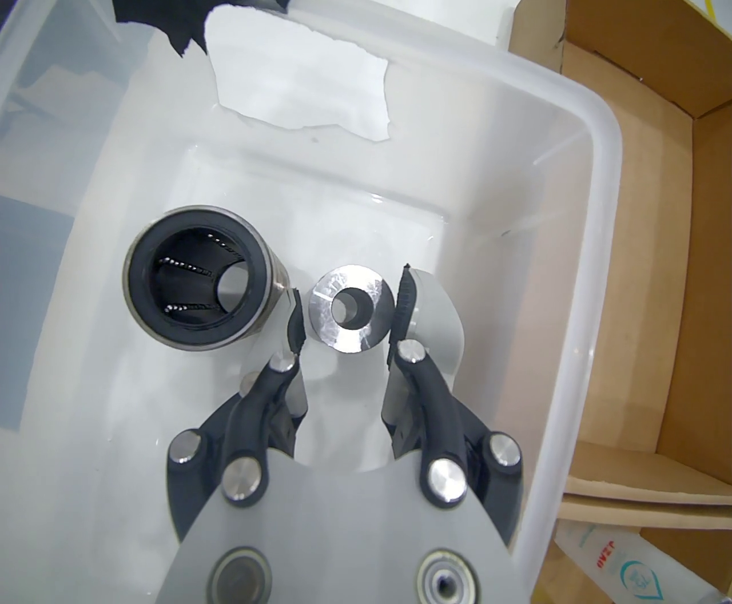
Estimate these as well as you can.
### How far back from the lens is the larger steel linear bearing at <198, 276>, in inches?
4.7

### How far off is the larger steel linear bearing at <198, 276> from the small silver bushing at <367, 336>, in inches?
3.1

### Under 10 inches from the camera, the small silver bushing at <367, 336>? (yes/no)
Yes

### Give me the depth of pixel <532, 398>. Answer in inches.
3.5

